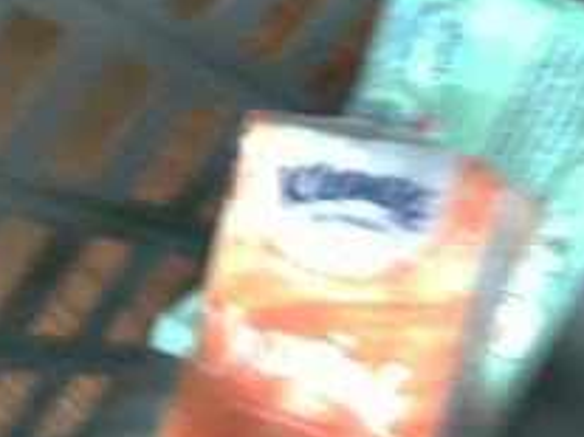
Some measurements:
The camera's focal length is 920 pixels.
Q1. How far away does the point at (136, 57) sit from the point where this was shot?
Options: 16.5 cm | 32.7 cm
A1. 16.5 cm

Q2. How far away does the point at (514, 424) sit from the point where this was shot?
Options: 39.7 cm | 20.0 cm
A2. 20.0 cm

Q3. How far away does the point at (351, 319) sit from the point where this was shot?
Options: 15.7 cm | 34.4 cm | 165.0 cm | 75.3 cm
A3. 15.7 cm

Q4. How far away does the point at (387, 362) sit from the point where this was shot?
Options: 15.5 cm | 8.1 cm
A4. 15.5 cm

